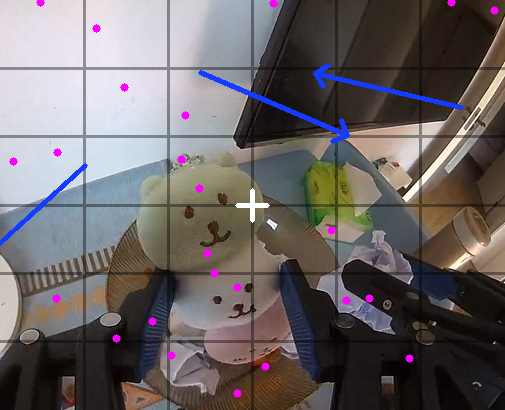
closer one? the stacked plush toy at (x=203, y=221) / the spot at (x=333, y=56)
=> Looks like the stacked plush toy at (x=203, y=221).
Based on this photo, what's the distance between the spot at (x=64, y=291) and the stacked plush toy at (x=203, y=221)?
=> Roughly 28.2cm in a straight line.
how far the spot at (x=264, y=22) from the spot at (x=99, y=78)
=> Roughly 20.1cm in a straight line.
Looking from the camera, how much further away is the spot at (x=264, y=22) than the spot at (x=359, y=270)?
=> Roughly 14.2cm.
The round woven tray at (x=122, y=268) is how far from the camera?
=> Roughly 25.6cm.
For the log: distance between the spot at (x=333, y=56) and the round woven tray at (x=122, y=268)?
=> approx 30.1cm
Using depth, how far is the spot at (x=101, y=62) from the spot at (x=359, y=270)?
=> Just about 27.6cm.
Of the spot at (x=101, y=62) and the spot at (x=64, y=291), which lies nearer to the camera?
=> Closer: the spot at (x=101, y=62)
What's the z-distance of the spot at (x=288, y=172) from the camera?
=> 54.8cm.
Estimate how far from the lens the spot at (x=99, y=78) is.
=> 23.0cm or so.
